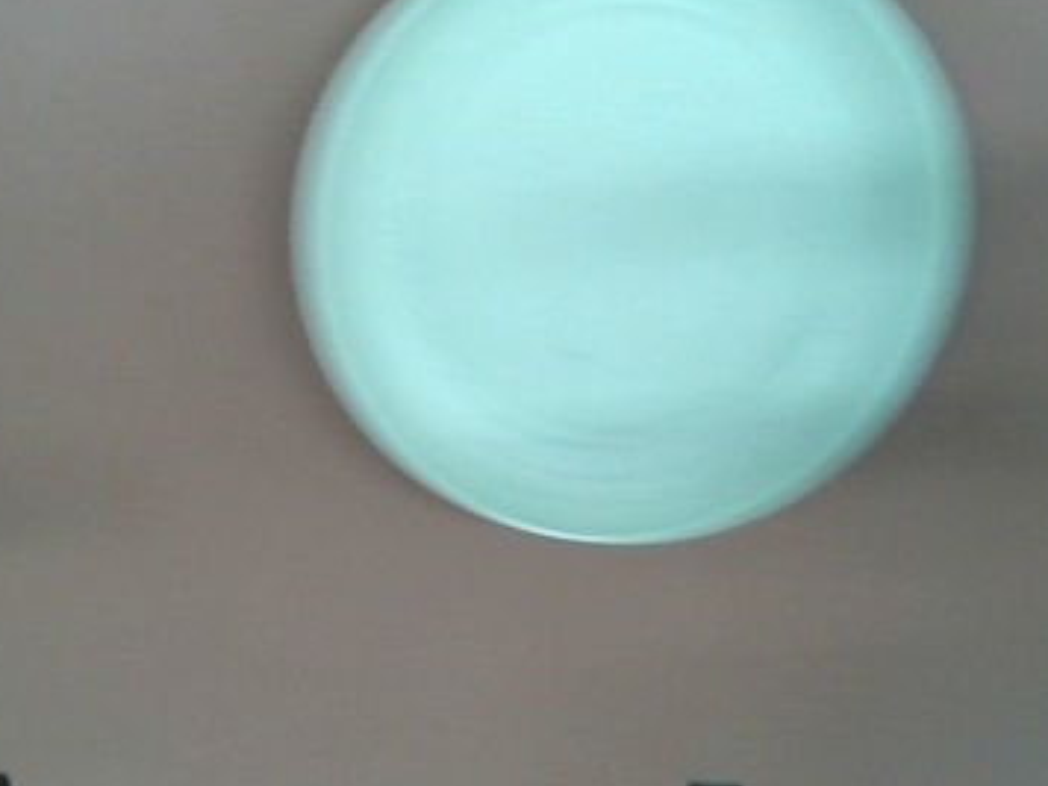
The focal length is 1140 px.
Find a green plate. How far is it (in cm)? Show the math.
Location: (634, 216)
Edges: (292, 220), (967, 220)
Span in pixels = 967 - 292 = 675 px
True span ≈ 24.1 cm
Depth = focal length × true span / span in pixels = 1140 × 24.1 / 675 = 40.7 cm
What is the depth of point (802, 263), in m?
0.412
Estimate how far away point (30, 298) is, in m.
0.434
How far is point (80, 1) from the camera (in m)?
0.400
